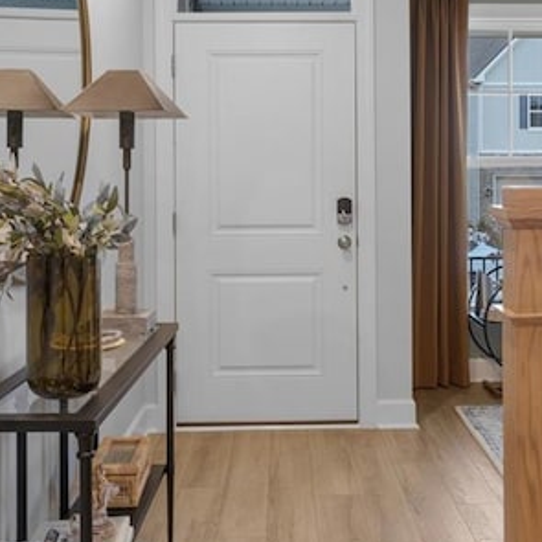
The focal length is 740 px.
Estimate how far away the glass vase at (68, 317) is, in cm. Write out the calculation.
Endpoints: (63, 251), (63, 400)
Real span ≈ 30.3 cm
Span in pixels = 400 - 251 = 149 px
Depth = focal length × real span / span in pixels = 740 × 30.3 / 149 = 150.5 cm
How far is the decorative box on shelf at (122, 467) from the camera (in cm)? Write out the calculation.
Endpoints: (122, 436), (122, 508)
Real span ≈ 21.6 cm
Span in pixels = 508 - 436 = 72 px
Depth = focal length × real span / span in pixels = 740 × 21.6 / 72 = 222.0 cm
